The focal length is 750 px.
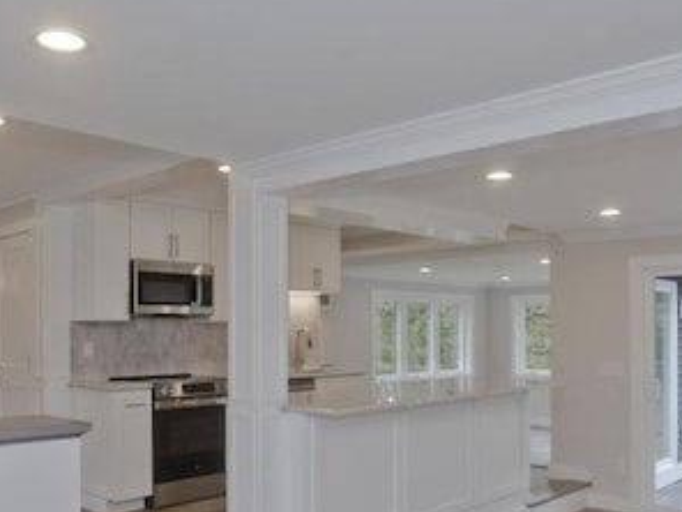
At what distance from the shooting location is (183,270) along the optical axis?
5607mm

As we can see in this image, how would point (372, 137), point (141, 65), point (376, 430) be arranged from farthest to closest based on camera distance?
point (376, 430), point (372, 137), point (141, 65)

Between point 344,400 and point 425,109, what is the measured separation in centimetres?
195

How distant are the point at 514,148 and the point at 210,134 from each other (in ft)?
4.16

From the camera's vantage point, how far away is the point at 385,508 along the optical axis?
412 centimetres

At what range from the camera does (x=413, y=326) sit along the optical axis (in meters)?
10.6

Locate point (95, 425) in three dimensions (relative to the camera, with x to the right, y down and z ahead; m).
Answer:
(-1.66, 1.15, 4.88)

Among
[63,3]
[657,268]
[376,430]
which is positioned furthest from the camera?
[657,268]

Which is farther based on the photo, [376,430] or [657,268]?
[657,268]

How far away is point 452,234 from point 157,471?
269 cm

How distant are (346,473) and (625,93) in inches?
92.3

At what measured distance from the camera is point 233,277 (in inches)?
153

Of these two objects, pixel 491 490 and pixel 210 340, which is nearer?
pixel 491 490

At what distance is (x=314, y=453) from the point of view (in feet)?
12.2

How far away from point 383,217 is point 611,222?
206 centimetres

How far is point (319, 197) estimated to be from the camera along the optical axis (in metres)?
4.16

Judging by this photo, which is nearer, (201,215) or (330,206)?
(330,206)

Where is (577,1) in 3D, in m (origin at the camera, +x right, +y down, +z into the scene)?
(0.61, -0.65, 2.07)

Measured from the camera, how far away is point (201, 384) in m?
5.34

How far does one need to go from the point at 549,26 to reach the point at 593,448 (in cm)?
469

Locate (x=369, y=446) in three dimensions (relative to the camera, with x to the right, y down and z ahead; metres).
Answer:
(0.16, 1.07, 4.07)

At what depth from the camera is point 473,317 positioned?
11555 millimetres

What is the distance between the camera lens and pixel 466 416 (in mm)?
4832
